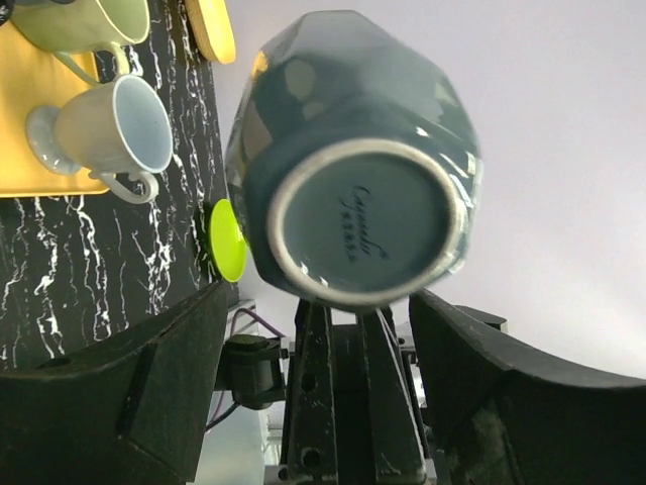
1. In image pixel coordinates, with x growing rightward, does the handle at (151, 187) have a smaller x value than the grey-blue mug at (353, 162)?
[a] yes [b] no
a
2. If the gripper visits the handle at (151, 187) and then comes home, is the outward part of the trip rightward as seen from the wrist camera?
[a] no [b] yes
a
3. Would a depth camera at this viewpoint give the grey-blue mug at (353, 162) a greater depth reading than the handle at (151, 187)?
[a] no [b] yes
a
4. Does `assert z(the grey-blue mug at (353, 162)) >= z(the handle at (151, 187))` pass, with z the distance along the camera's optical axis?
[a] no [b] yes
a
